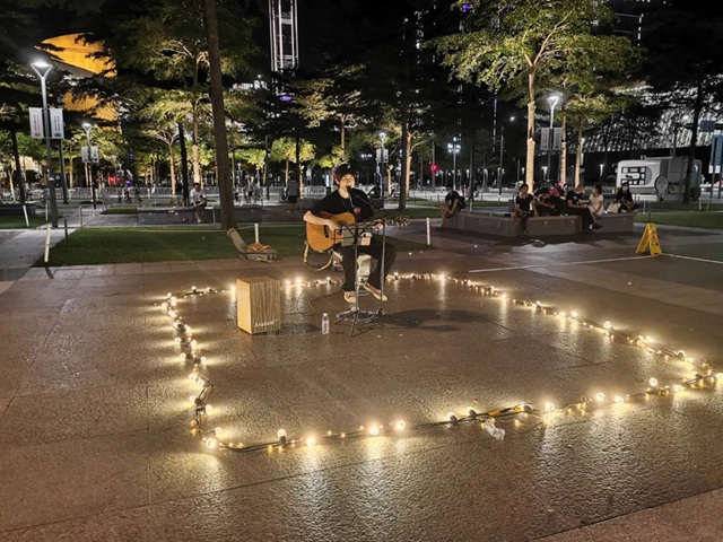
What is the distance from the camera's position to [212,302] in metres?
8.82

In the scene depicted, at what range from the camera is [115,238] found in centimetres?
1688

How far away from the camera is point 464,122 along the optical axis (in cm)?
3209

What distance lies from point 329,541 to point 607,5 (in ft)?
63.5

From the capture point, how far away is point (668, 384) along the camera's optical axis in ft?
17.7

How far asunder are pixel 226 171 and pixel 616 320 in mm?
12051

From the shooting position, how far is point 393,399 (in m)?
5.01

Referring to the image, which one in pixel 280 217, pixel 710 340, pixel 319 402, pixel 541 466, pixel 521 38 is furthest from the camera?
pixel 280 217

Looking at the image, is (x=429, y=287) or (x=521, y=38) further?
(x=521, y=38)

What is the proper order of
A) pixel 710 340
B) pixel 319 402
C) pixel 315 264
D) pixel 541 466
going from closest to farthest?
pixel 541 466, pixel 319 402, pixel 710 340, pixel 315 264

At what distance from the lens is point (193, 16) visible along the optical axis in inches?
784

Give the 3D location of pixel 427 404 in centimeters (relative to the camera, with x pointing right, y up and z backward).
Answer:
(55, -112, -490)

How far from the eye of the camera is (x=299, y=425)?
4500 millimetres

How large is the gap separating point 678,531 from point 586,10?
1704 cm

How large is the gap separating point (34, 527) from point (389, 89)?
27605mm

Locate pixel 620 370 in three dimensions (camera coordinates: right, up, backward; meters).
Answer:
(2.54, -0.98, -5.74)

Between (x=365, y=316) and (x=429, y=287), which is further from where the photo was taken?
(x=429, y=287)

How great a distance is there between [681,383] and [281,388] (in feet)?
12.0

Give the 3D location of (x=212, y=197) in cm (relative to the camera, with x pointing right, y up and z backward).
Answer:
(-1294, 644, -5091)

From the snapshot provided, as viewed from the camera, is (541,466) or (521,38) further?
(521,38)

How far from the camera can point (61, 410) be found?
4777 millimetres

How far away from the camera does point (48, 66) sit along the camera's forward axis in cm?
2133

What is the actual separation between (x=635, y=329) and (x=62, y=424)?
6387 mm
